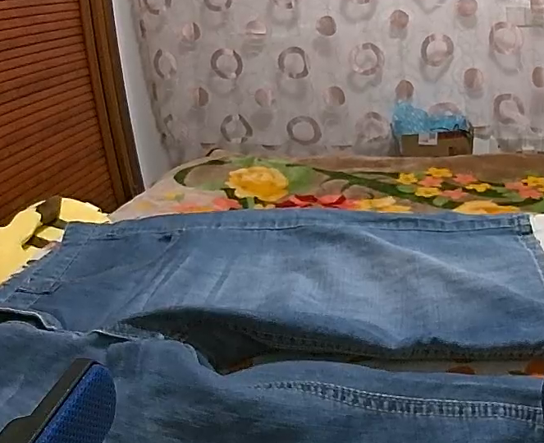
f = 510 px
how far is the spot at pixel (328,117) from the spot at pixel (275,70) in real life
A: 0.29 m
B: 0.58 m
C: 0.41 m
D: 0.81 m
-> A
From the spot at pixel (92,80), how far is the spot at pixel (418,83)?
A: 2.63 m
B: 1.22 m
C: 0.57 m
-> B
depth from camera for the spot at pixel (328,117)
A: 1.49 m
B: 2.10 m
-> B
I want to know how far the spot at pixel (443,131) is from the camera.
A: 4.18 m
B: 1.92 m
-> B
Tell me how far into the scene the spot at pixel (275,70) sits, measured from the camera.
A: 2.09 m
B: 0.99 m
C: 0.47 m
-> A
